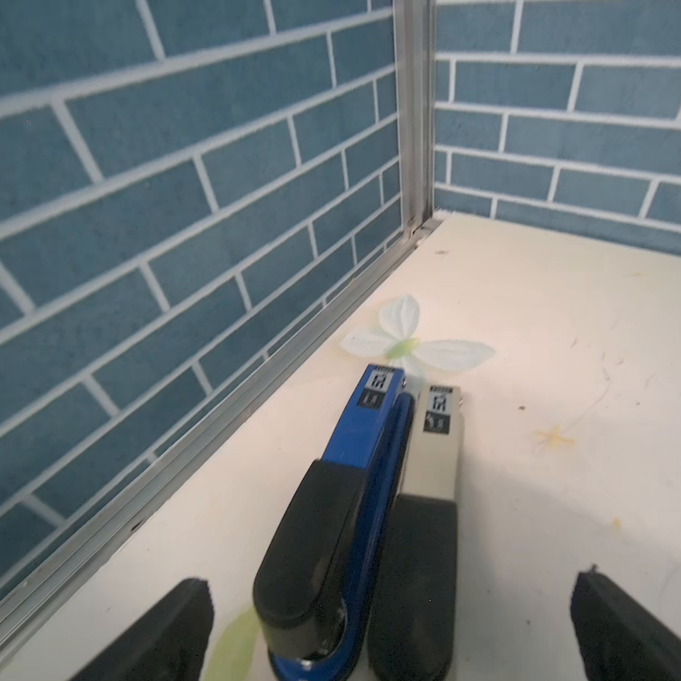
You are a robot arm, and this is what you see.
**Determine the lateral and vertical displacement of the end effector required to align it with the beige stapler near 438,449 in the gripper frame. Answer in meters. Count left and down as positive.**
-0.023, 0.033

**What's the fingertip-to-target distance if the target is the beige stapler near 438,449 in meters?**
0.095

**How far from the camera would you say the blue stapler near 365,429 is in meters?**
0.199

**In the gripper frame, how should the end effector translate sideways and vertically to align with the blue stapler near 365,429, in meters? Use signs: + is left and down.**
0.014, 0.032

